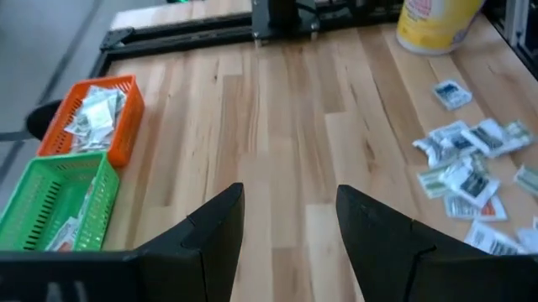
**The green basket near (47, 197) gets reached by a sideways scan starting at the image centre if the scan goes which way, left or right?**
left

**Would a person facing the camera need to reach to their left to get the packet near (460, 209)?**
yes

